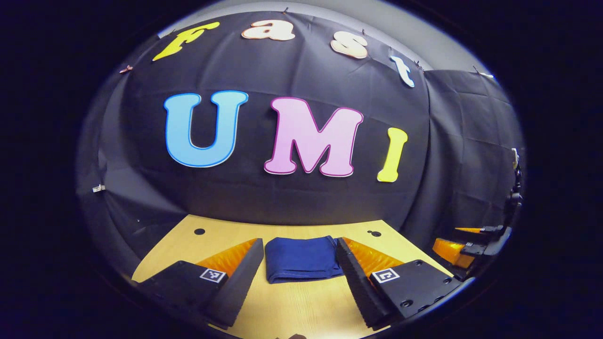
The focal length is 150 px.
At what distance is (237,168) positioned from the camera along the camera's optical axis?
0.536m

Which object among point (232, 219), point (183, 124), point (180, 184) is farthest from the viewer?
point (232, 219)

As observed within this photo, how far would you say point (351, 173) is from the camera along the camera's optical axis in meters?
0.624

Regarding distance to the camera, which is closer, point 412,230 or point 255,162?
point 255,162

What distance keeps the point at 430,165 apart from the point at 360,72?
0.746 meters

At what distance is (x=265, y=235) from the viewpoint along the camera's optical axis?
0.627m

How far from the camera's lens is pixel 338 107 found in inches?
21.11

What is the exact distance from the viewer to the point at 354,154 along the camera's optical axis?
601 millimetres

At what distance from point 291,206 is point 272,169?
0.215 meters

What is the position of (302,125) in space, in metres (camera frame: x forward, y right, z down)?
(0.524, 0.006, -0.190)

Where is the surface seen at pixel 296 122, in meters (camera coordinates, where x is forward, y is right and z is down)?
(0.517, -0.017, -0.202)

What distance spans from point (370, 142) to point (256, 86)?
1.766 feet

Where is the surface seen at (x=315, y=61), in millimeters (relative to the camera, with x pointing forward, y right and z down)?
(467, 61, -521)

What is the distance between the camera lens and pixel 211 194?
56.1 centimetres

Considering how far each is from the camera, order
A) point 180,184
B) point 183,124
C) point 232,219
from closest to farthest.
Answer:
point 183,124, point 180,184, point 232,219

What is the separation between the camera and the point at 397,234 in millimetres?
657

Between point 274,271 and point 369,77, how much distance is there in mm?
956

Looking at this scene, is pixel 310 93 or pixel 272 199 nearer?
pixel 310 93

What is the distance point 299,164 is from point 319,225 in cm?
39.2

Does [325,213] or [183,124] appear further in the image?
[325,213]

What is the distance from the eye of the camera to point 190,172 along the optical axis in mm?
497

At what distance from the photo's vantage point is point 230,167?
527mm

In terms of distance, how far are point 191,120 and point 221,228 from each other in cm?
56.1
